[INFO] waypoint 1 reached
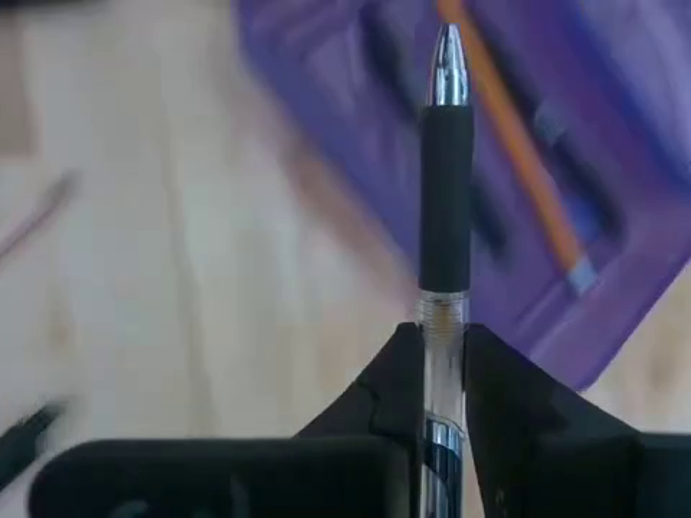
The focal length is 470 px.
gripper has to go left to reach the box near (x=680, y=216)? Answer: no
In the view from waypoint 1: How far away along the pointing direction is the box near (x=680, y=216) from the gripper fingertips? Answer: 14.1cm
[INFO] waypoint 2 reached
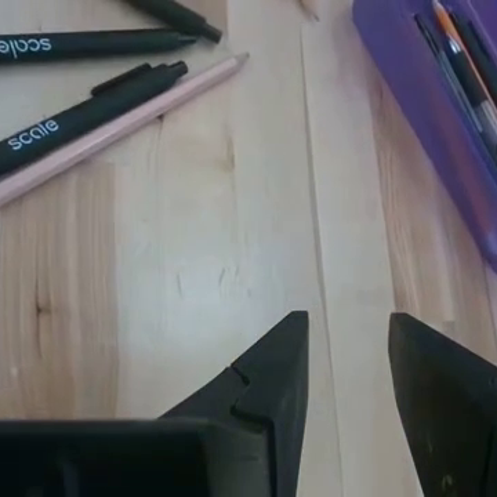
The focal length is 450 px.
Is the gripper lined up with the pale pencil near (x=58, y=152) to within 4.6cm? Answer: no
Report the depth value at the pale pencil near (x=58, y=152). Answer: 16.8cm
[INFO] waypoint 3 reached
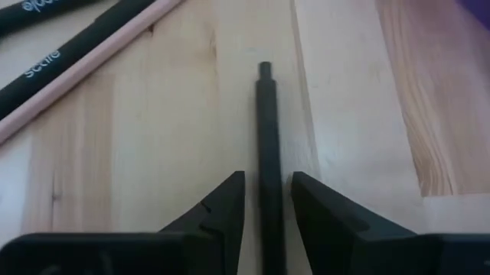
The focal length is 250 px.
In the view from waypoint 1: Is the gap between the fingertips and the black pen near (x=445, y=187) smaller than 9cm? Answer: yes
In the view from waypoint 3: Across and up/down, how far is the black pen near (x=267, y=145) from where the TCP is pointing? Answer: left 0.2cm, up 1.8cm
